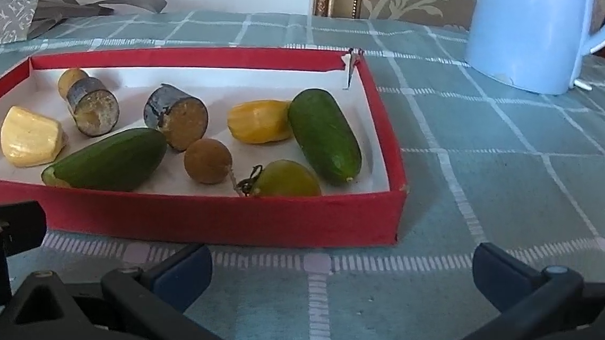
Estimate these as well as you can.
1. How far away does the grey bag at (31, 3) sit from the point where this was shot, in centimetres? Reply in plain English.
The grey bag at (31, 3) is at a depth of 39.5cm.
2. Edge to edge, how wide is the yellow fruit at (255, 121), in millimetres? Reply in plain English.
A grasp on the yellow fruit at (255, 121) requires a jaw opening of about 27mm.
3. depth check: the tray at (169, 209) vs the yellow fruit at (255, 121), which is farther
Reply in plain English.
Looking at the tray at (169, 209) and the yellow fruit at (255, 121), the one further back is the yellow fruit.
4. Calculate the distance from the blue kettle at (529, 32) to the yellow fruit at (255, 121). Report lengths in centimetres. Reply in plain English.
A straight line from the blue kettle at (529, 32) to the yellow fruit at (255, 121) would be 33.7cm long.
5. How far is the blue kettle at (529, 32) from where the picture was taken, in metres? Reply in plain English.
The distance between the lens and the blue kettle at (529, 32) is 0.407m.
